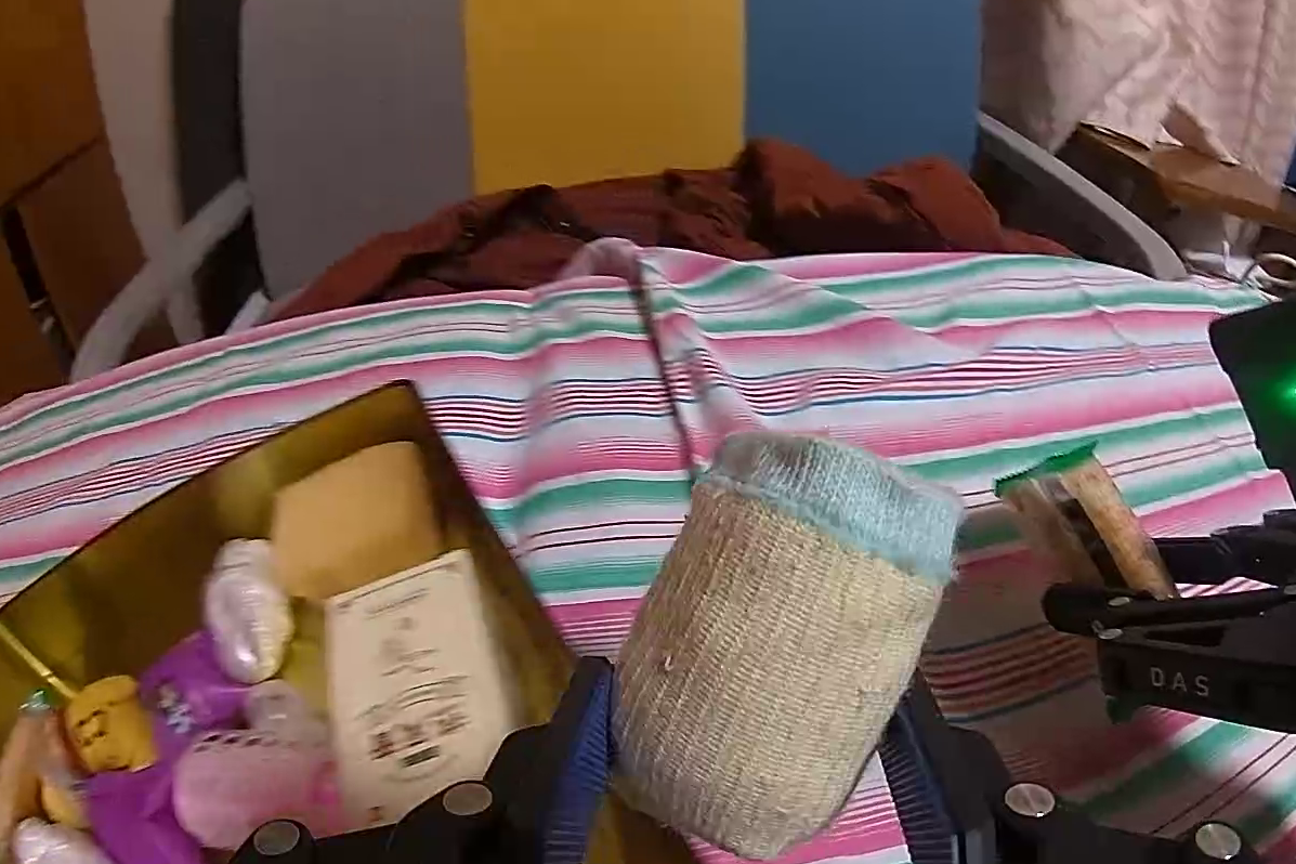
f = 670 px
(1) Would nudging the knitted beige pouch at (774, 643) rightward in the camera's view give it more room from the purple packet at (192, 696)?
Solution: yes
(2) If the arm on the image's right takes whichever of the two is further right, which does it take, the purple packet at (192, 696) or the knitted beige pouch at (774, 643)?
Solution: the knitted beige pouch
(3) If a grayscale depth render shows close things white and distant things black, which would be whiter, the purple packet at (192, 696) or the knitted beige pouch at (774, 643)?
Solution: the knitted beige pouch
